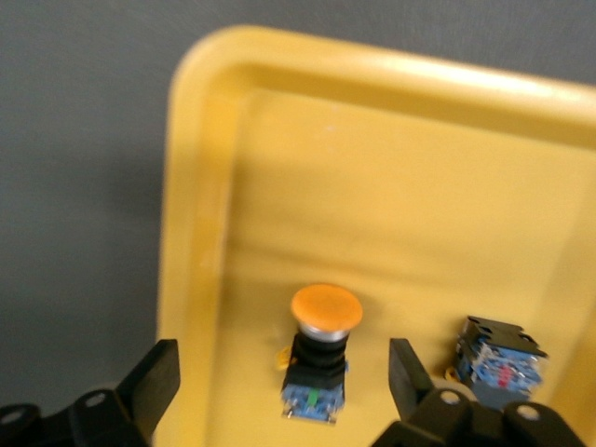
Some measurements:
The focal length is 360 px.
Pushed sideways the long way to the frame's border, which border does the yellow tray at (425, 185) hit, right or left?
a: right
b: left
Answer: b: left
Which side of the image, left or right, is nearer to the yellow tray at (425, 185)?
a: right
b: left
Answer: a: right
